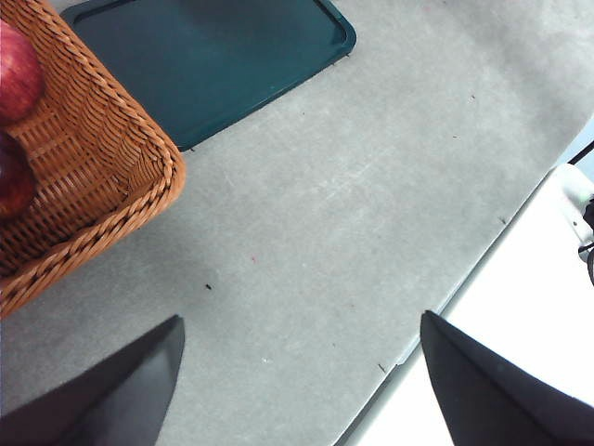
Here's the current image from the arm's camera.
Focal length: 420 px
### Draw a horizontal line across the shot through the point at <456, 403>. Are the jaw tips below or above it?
above

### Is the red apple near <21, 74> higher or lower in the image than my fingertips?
higher

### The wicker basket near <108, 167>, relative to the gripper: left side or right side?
left

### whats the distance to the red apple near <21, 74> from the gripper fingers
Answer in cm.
27.4

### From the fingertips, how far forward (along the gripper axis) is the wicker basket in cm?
21.8

